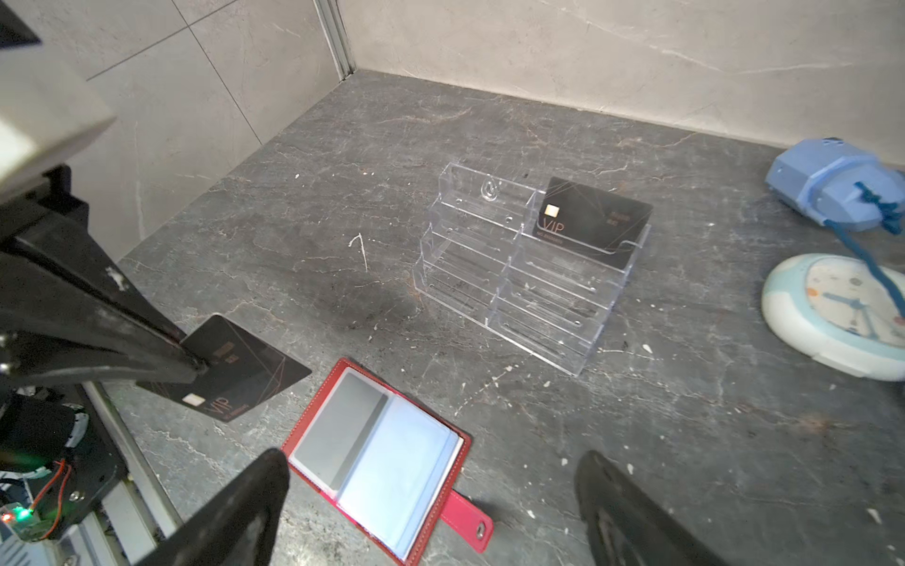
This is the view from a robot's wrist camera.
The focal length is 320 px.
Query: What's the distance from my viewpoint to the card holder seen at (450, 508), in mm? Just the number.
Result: 262
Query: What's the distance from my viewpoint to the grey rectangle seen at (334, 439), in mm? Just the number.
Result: 301
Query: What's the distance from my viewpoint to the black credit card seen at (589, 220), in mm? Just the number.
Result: 286
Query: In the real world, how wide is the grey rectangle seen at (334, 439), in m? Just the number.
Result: 0.06
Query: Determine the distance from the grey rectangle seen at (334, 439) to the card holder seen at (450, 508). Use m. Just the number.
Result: 0.12
